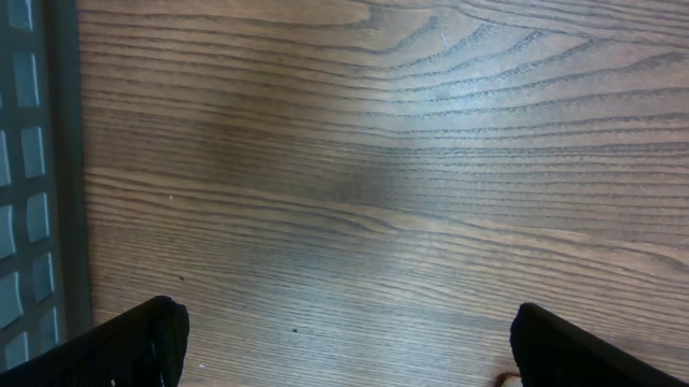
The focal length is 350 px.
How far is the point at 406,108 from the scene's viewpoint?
21.9 centimetres

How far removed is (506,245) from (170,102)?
24.2cm

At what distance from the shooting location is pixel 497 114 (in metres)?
0.22

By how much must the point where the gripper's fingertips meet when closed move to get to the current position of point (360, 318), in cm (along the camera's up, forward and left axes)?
(-5.8, 16.2, -1.1)

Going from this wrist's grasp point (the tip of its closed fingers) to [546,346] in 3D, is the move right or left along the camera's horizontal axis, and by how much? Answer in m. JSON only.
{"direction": "right", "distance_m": 0.048}

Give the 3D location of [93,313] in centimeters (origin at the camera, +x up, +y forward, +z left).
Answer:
(-9.1, 26.5, 19.4)

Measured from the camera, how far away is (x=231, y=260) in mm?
250

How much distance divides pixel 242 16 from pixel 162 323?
0.19 meters

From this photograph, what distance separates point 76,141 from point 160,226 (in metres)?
0.07

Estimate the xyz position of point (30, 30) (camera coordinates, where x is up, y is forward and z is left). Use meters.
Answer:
(0.082, 0.174, 0.158)

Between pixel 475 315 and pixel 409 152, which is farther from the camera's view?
pixel 475 315

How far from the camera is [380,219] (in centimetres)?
23.8

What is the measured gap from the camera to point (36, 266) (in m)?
0.19

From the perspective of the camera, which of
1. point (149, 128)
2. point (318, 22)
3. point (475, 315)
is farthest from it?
point (475, 315)

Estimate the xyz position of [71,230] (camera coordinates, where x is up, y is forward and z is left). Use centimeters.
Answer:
(-2.3, 22.6, 17.9)

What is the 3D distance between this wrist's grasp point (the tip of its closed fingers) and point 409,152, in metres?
0.15

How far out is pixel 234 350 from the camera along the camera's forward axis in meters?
0.27

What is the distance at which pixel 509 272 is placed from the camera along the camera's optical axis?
0.799ft

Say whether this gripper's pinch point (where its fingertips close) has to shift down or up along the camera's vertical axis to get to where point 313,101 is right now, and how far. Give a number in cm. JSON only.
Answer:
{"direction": "up", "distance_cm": 9.2}

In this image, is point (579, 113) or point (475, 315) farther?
point (475, 315)

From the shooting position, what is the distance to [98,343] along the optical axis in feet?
0.22

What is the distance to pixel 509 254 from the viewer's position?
240mm

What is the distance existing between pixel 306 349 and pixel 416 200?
14.2 centimetres

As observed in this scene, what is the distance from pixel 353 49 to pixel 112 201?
0.636 feet

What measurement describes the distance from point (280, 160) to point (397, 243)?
9.7cm

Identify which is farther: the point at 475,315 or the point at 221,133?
the point at 475,315

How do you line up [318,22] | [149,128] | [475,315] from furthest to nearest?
[475,315], [149,128], [318,22]
